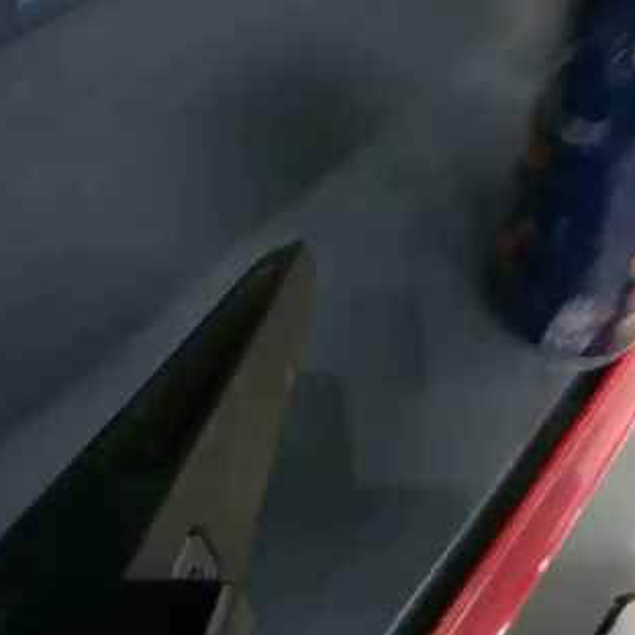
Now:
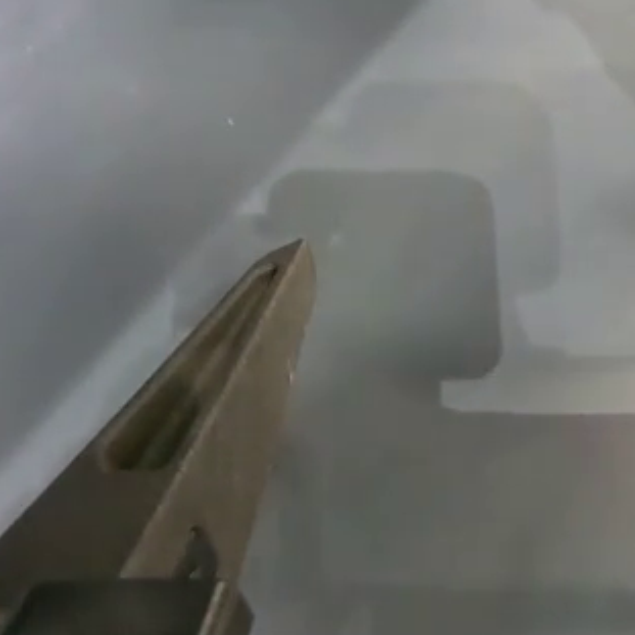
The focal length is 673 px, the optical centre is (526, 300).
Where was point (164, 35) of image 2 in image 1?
[169, 177]
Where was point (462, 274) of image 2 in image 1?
[329, 319]
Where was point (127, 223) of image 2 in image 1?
[134, 278]
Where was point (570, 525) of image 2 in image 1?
[374, 453]
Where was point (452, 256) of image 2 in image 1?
[325, 309]
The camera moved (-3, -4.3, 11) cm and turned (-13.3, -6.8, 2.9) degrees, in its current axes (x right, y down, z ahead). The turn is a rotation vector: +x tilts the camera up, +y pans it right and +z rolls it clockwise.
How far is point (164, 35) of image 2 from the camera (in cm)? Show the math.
Same point in image 1: (169, 177)
Lens distortion: small
Without the rotation = (169, 177) rotated by (13.3, 6.8, -2.9) degrees = (236, 34)
Disparity in x = 236 - 164 = 72 px
Pixels from centre = 236 - 526 = -290 px
Depth = (focal length × move right - pixels from centre × move ahead) / disparity = (673 × (-3) - (-290) × 11) / 72 = (-2019 - (-3190)) / 72 = 1171 / 72 = 16.3 cm
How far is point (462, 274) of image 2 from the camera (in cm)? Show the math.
Same point in image 1: (329, 319)
Lens distortion: small
Without the rotation = (329, 319) rotated by (13.3, 6.8, -2.9) degrees = (408, 170)
Disparity in y = 170 - 274 = -104 px
Pixels from centre = 170 - 300 = -130 px
Depth = (focal length × move down - pixels from centre × move ahead) / disparity = (673 × (-4.3) - (-130) × 11) / (-104) = (-2893.9 - (-1430)) / (-104) = -1463.9 / (-104) = 14.1 cm
